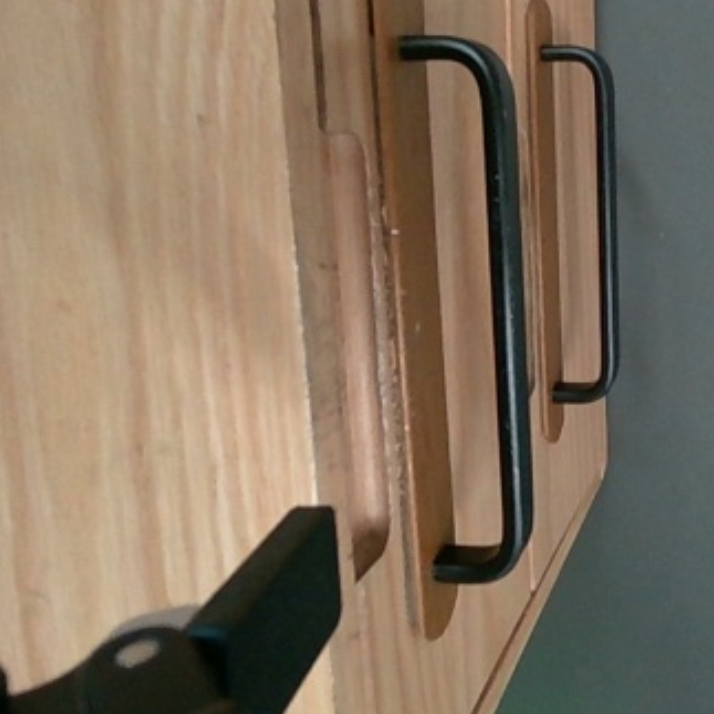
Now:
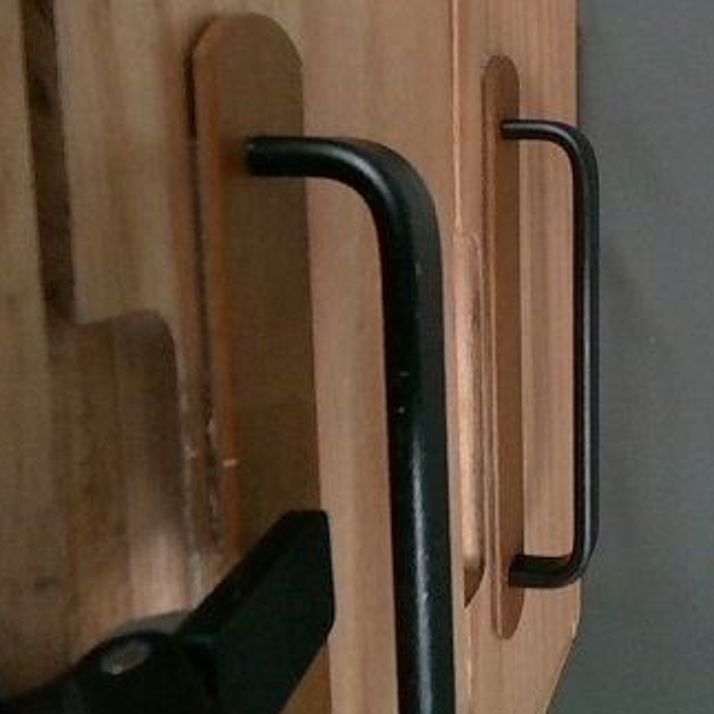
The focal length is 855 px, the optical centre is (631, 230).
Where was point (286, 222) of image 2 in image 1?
[418, 93]
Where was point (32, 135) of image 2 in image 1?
[309, 25]
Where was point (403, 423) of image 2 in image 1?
[497, 209]
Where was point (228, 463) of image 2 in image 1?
[394, 231]
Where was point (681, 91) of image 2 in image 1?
[680, 28]
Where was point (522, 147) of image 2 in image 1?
[555, 67]
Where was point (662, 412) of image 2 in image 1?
[670, 293]
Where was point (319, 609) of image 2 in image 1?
on the gripper
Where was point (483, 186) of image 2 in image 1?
[527, 95]
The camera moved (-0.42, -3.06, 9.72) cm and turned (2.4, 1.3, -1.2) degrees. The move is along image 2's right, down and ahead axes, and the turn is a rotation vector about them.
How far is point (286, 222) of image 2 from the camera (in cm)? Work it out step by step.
Same point in image 1: (418, 93)
Lens distortion: small
With the camera's turn undone = (418, 93) rotated by (-2.4, -1.3, 1.2) degrees = (401, 124)
Parallax in x = 401 - 286 = 115 px
Pixels from centre = 401 - 631 = -230 px
Depth = (focal length * move right - pixels from centre * move ahead) / parallax = (855 * (-0.42) - (-230) * 9.72) / 115 = (-359.1 - (-2235.6)) / 115 = 1876.5 / 115 = 16.3 cm
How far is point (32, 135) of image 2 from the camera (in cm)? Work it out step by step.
Same point in image 1: (309, 25)
Lens distortion: too large to triangulate
Depth by eye ~ 10.9 cm
